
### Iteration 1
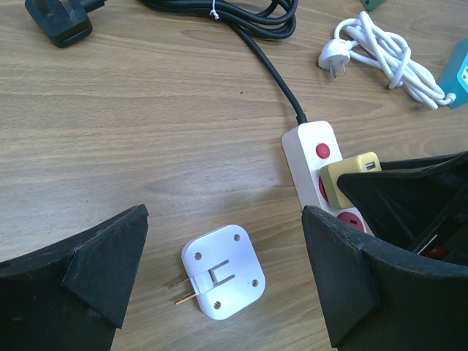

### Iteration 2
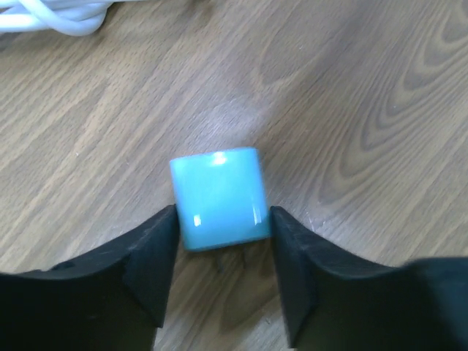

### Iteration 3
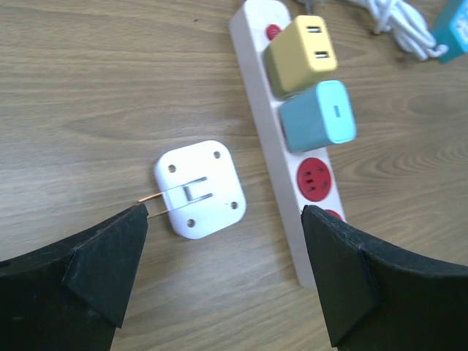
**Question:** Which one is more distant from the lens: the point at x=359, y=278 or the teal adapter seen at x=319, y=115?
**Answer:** teal adapter seen at x=319, y=115

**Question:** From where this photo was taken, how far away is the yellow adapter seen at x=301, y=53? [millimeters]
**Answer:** 188

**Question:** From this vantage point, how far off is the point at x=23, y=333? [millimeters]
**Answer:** 65

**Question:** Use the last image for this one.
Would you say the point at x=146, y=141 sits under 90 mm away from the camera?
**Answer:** no

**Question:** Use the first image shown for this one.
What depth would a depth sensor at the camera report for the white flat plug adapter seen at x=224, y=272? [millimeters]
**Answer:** 224

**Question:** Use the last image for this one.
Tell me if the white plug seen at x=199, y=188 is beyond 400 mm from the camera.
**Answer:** no

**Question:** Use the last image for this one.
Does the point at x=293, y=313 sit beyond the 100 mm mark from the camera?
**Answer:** yes

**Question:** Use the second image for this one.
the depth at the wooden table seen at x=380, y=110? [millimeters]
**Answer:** 167

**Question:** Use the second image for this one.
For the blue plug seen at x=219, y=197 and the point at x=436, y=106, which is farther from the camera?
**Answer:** point at x=436, y=106

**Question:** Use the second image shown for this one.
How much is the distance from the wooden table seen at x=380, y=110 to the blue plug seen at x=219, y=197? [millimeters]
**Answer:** 111

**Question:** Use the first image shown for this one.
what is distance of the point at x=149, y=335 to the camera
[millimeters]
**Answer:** 207

